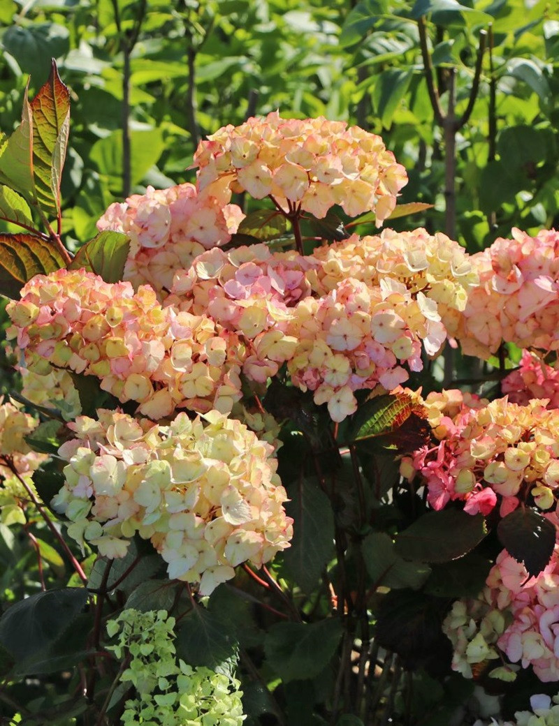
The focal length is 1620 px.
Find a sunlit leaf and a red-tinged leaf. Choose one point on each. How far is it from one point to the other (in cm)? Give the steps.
Sunlit leaf: pixel (104, 255), depth ≈ 103.9 cm
Red-tinged leaf: pixel (50, 139), depth ≈ 104.3 cm
Gap in the image plane ≈ 8.4 cm
Depth gap = 104.3 - 103.9 = 0.4 cm
Total distance = √(gap in the image plane² + depth gap²) = √(8.4² + 0.4²) = 8.4 cm
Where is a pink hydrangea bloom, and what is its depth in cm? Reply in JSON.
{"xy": [128, 343], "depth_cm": 94.8}
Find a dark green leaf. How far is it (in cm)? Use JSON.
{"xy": [309, 533], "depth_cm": 101.6}
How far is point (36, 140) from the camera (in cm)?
104.2
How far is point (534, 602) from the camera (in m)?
1.01
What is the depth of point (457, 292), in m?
1.01
